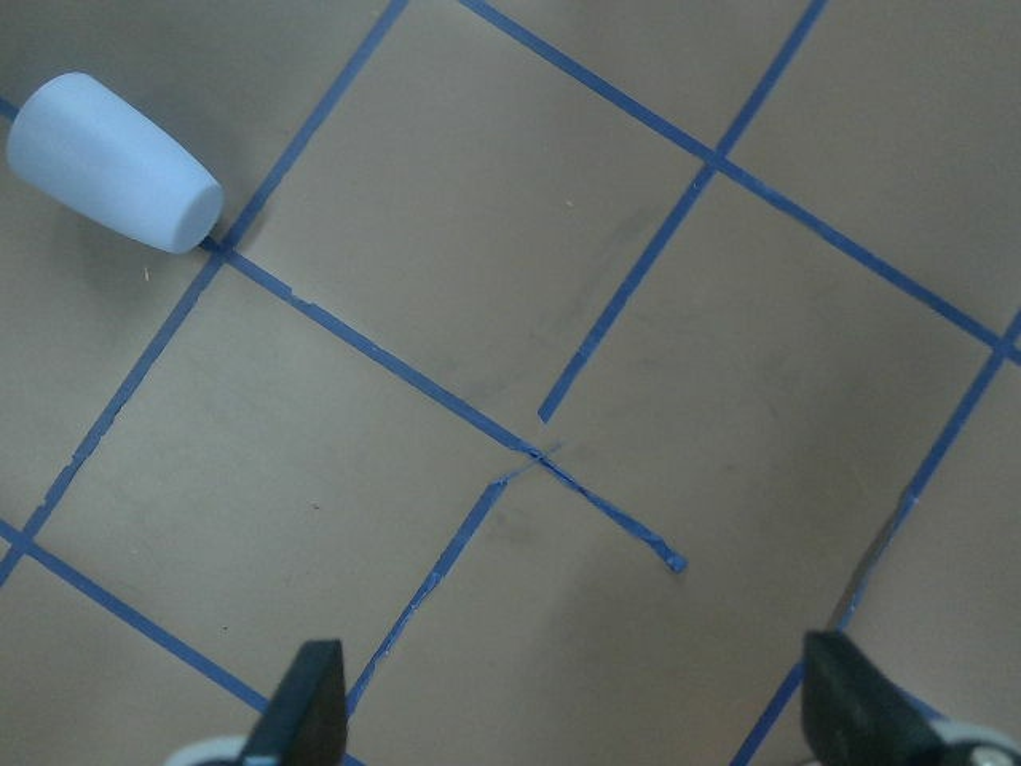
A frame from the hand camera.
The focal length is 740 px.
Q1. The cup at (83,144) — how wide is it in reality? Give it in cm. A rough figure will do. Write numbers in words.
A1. Seven centimetres.

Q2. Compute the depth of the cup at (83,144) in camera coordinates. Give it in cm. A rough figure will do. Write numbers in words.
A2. Forty-four centimetres.

